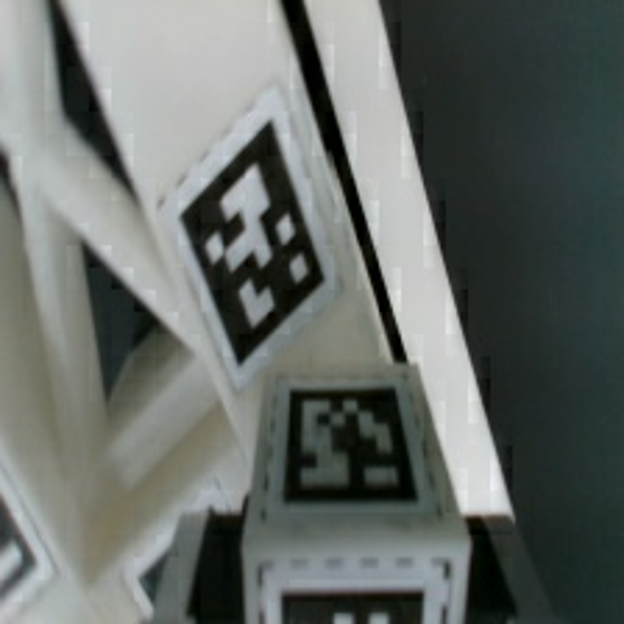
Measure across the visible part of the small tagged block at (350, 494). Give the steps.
Physical size ≈ 2.9 cm
Edges: (252, 494), (452, 494)
Size in pixels = 452 - 252 = 200 px
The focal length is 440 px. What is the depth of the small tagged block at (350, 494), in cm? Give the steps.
Distance from the camera = focal length × physical size / size in pixels = 440 × 2.9 / 200 = 6.4 cm
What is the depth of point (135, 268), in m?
0.090
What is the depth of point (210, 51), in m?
0.075
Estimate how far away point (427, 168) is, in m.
0.181
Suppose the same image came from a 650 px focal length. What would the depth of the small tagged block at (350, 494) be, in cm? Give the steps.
Distance from the camera = focal length × physical size / size in pixels = 650 × 2.9 / 200 = 9.4 cm
